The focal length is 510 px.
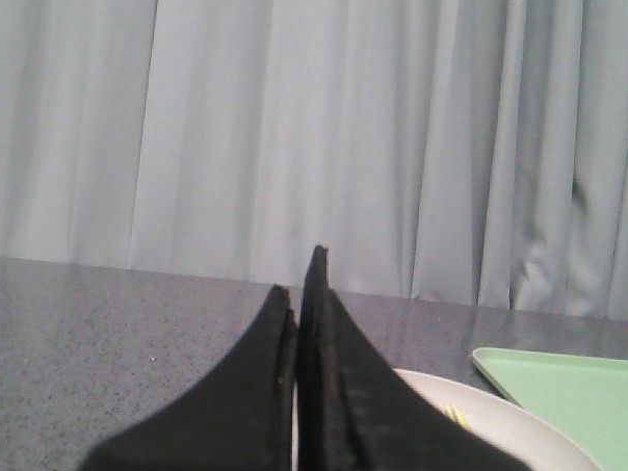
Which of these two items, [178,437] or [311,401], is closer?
[178,437]

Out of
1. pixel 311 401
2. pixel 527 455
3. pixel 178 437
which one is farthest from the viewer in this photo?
pixel 527 455

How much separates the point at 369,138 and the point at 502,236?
266 mm

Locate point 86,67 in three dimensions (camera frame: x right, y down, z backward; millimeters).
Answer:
(-333, -247, -738)

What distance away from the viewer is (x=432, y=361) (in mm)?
562

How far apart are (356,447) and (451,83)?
2.538 feet

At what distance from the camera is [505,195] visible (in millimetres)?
814

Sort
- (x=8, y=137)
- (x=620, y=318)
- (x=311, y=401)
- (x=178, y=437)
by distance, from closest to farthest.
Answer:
(x=178, y=437), (x=311, y=401), (x=8, y=137), (x=620, y=318)

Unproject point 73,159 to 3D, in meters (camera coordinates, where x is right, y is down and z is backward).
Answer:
(-0.359, -0.113, -0.756)

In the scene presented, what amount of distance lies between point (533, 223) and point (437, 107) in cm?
25.3

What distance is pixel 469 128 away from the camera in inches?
31.09

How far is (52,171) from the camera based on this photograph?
2.484 ft

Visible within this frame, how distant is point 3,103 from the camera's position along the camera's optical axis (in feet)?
2.412

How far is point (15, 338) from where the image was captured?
0.489 m

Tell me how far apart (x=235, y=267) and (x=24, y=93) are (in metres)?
0.402

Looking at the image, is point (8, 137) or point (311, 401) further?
point (8, 137)

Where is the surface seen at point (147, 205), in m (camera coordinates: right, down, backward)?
(-0.254, -0.046, -0.774)

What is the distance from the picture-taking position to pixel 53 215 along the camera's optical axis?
769 millimetres

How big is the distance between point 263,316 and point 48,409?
34.6 centimetres

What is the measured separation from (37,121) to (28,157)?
5.6 centimetres

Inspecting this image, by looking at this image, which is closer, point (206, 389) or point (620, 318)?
point (206, 389)

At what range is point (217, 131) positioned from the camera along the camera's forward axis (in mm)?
771

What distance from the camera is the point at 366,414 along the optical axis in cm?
6.7
